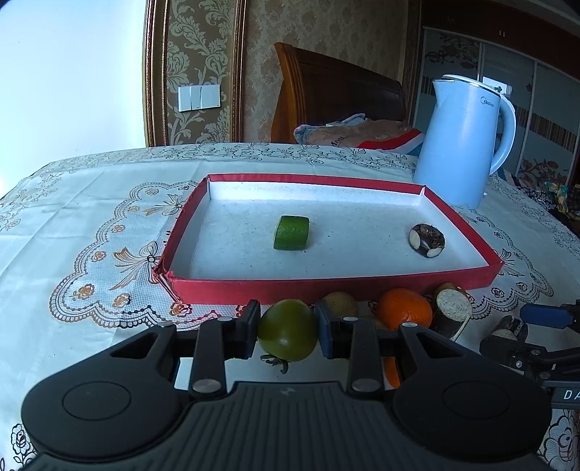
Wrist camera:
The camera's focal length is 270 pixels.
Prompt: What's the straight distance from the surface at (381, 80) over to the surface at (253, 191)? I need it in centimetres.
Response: 214.6 centimetres.

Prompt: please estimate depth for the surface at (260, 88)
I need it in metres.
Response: 1.088 metres.

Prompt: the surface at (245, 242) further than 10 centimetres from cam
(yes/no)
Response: Yes.

